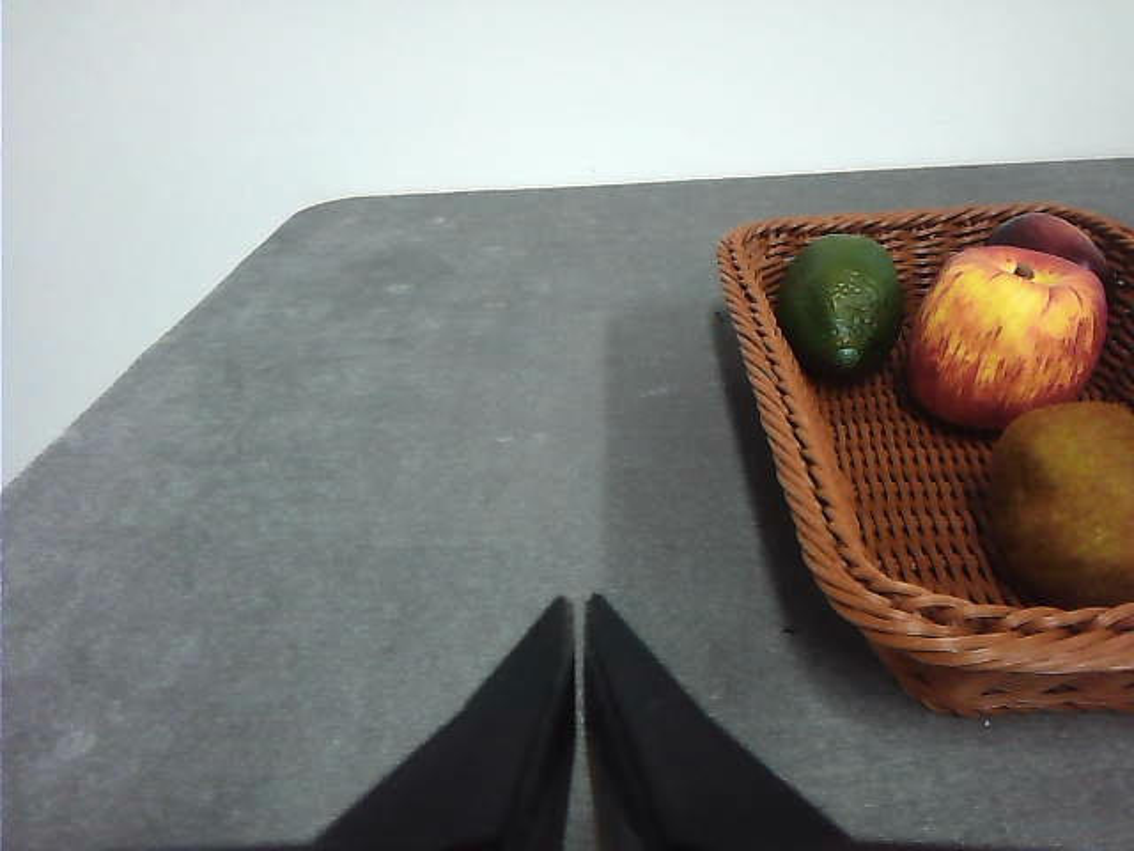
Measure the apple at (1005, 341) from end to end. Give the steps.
True size ≈ 7.5 cm
Edge pixels: (986, 427), (1026, 249)
Size in pixels = √((1026 - 986)² + (427 - 249)²) = 182 px
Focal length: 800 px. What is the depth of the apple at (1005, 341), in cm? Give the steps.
Distance = focal length × true size / size in pixels = 800 × 7.5 / 182 = 33.0 cm
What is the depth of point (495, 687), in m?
0.093
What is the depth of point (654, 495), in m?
0.335
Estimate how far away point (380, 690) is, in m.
0.259
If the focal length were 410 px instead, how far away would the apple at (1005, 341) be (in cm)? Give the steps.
Distance = focal length × true size / size in pixels = 410 × 7.5 / 182 = 16.9 cm
